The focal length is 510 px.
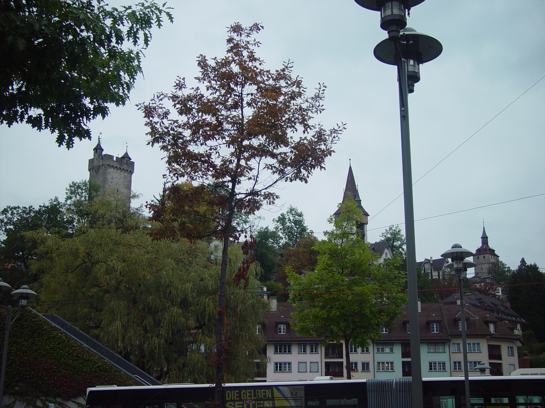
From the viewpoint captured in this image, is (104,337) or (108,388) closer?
(108,388)

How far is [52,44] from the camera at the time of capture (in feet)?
21.9

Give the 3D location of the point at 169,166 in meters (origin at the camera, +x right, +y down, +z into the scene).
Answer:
(-2.42, -0.89, 11.88)

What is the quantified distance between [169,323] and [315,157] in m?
13.8

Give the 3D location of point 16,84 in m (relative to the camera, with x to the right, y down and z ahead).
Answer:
(-3.67, -1.72, 7.27)

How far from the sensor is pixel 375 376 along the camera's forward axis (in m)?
50.5

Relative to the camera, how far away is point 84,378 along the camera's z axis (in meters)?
19.7

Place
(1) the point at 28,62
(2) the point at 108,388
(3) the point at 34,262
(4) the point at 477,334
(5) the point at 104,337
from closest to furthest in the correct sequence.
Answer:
1. (1) the point at 28,62
2. (2) the point at 108,388
3. (5) the point at 104,337
4. (3) the point at 34,262
5. (4) the point at 477,334

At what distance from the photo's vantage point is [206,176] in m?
11.9

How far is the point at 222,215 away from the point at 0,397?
383 inches

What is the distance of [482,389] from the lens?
16750mm

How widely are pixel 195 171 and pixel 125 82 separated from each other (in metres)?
4.03

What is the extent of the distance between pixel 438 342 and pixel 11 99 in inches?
1962

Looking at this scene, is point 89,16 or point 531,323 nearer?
point 89,16

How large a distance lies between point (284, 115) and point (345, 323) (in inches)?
544

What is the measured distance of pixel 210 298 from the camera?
2362 centimetres

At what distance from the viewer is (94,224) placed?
3133 centimetres

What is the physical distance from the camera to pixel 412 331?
568cm

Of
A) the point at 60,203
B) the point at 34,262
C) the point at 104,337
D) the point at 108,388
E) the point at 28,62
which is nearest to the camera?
the point at 28,62

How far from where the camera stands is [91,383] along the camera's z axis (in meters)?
19.6

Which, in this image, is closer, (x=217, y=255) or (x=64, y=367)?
(x=64, y=367)

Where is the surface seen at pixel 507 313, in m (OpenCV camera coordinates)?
(30.75, 14.35, 66.12)

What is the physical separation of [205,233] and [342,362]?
43551mm
